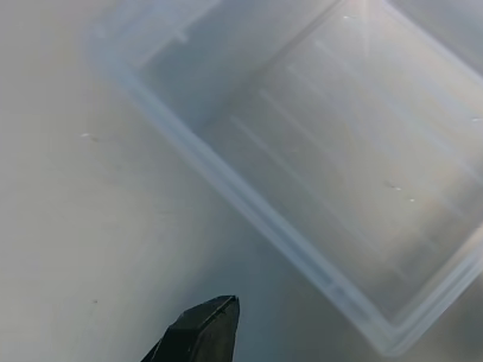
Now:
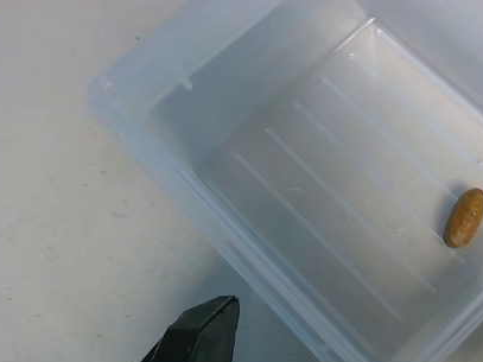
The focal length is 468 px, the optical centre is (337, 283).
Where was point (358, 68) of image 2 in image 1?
[351, 30]
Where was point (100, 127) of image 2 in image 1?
[91, 93]
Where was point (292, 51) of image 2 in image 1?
[284, 14]
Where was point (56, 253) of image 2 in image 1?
[51, 219]
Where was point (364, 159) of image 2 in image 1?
[360, 119]
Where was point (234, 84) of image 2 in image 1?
[227, 48]
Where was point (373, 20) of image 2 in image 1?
out of view
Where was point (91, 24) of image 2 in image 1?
out of view
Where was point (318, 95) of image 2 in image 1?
[312, 57]
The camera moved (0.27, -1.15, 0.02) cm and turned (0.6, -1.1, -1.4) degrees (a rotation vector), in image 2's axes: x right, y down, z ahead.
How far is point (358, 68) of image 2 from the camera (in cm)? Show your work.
In image 1: (351, 30)
Lens distortion: small
With the camera's turn undone = (351, 30) rotated by (-0.6, 1.1, 1.4) degrees = (366, 37)
Disparity in y = 37 - 68 = -31 px
Pixels from centre = 37 - 283 = -246 px
Depth = (focal length * move down - pixels from centre * move ahead) / disparity = (468 * (-1.15) - (-246) * 0.02) / (-31) = (-538.2 - (-4.92)) / (-31) = -533.28 / (-31) = 17.2 cm
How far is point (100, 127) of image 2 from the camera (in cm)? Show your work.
In image 1: (91, 93)
Lens distortion: small
With the camera's turn undone = (91, 93) rotated by (-0.6, 1.1, 1.4) degrees = (108, 95)
Disparity in y = 95 - 127 = -32 px
Pixels from centre = 95 - 283 = -188 px
Depth = (focal length * move down - pixels from centre * move ahead) / disparity = (468 * (-1.15) - (-188) * 0.02) / (-32) = (-538.2 - (-3.76)) / (-32) = -534.44 / (-32) = 16.7 cm
